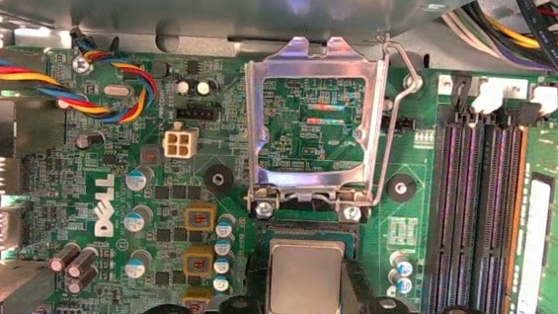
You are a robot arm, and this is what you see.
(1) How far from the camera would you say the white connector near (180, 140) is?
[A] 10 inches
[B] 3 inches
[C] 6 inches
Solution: [C]
